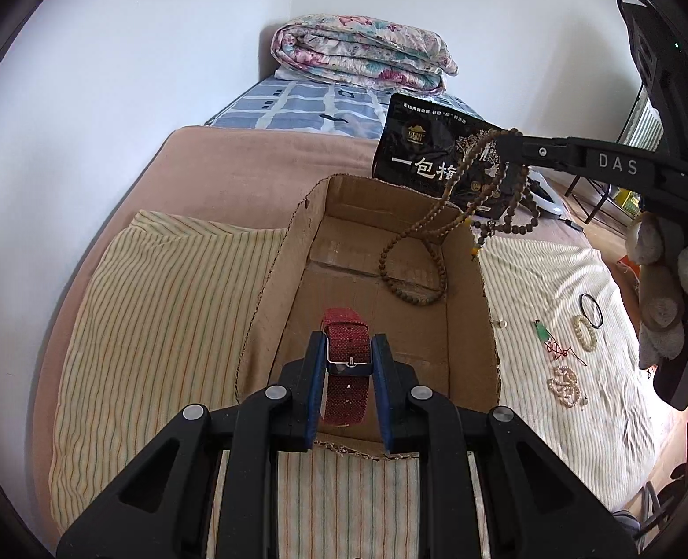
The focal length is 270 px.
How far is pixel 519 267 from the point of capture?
337 mm

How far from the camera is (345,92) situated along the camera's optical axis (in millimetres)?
796

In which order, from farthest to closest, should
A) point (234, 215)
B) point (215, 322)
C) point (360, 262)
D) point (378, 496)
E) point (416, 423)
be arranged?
1. point (234, 215)
2. point (360, 262)
3. point (215, 322)
4. point (378, 496)
5. point (416, 423)

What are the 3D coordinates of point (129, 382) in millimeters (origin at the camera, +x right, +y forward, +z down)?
(-188, 170, 92)

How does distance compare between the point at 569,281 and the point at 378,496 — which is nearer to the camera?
the point at 378,496

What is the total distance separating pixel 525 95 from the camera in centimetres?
115.1

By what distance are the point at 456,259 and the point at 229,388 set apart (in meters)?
0.255

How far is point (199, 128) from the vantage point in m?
0.425

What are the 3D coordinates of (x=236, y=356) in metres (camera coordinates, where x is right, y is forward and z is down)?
(-0.090, 0.209, 0.065)

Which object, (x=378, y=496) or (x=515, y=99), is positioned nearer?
(x=378, y=496)

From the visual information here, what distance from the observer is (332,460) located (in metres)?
0.174

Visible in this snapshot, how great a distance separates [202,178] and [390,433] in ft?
1.340

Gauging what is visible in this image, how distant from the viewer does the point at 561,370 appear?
0.246 m

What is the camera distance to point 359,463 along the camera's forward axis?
6.90 inches

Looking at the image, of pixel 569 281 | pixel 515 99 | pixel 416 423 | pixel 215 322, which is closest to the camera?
pixel 416 423

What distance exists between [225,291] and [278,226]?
10.7 cm

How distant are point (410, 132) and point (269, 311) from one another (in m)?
0.309

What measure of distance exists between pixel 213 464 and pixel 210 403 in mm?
153

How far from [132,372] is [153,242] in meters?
0.153

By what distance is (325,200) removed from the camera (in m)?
0.311

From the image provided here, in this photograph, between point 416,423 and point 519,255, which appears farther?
point 519,255

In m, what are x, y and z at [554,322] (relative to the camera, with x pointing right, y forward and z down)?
(0.290, 0.288, 0.062)

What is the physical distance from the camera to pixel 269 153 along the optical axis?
0.414 metres
